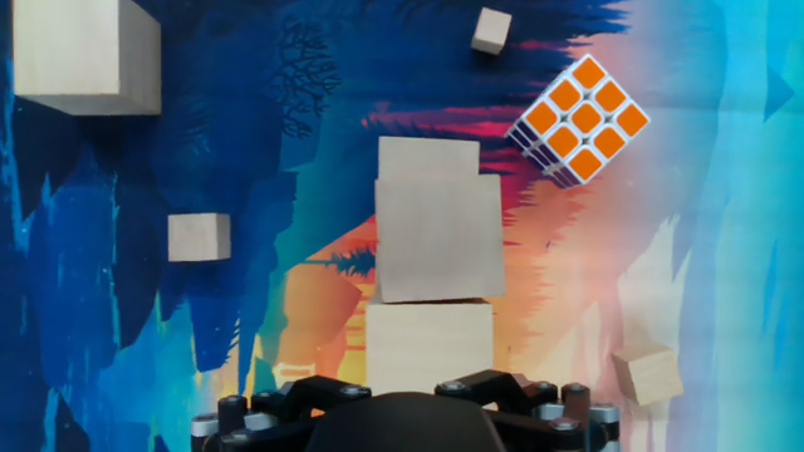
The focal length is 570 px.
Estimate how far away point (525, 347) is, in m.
0.390
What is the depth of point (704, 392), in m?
0.395
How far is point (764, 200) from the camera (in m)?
0.394
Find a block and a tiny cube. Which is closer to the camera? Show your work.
Block: pixel (88, 42), depth: about 32.1 cm
Tiny cube: pixel (646, 363), depth: about 36.3 cm
Comparison: 32.1 < 36.3
Answer: block
